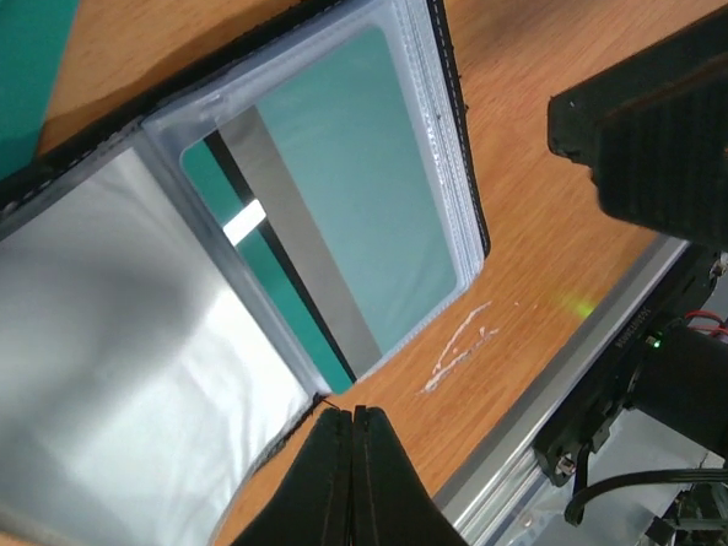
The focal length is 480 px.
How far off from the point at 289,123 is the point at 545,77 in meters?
0.11

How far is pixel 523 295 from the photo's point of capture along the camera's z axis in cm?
21.7

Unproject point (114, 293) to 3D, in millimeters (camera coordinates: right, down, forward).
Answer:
(-48, 4, 91)

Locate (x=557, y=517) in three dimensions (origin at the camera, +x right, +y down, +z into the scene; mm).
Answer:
(149, 187, 374)

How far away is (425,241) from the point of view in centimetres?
14.0

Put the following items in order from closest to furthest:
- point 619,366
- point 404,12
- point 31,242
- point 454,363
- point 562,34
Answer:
point 31,242 < point 404,12 < point 562,34 < point 454,363 < point 619,366

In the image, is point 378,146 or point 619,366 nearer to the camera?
point 378,146

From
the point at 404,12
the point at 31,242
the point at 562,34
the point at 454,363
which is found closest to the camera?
the point at 31,242

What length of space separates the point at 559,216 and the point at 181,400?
0.560ft

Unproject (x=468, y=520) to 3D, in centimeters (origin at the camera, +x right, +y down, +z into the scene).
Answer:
(6.0, 14.2, 27.8)

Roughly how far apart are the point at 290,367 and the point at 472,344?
0.332 feet

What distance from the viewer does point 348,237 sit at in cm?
12.2

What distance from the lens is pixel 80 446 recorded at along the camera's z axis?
0.09m

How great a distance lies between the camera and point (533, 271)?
0.21 m

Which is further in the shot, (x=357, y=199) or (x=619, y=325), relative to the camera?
(x=619, y=325)

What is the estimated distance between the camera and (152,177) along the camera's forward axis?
0.09 m

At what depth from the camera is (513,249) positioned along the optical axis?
19.7cm

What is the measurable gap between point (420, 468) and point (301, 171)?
0.17 metres

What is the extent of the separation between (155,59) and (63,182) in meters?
0.03

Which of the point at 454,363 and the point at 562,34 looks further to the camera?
the point at 454,363

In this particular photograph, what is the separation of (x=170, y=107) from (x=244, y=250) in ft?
0.11

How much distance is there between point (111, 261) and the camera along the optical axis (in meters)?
0.09

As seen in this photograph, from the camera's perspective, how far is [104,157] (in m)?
0.09
